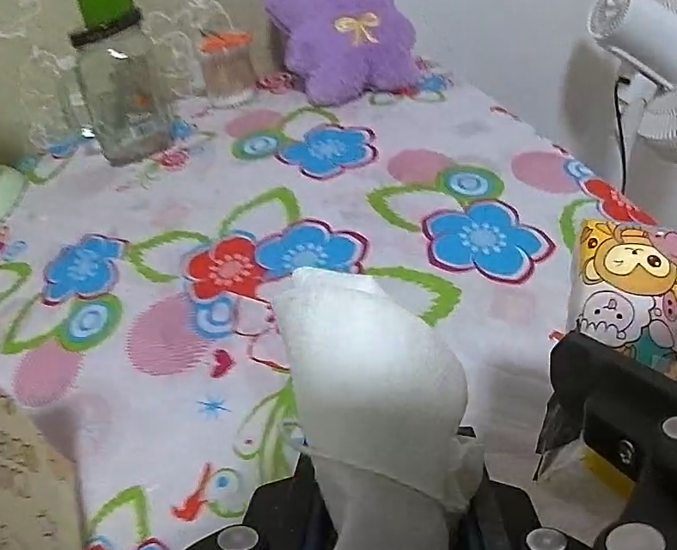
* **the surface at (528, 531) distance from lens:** 0.071 metres
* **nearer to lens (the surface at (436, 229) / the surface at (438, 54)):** The surface at (436, 229)
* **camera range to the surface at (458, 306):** 0.285 metres
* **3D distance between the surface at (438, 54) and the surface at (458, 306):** 0.504 metres
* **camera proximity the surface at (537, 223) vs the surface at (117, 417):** The surface at (117, 417)
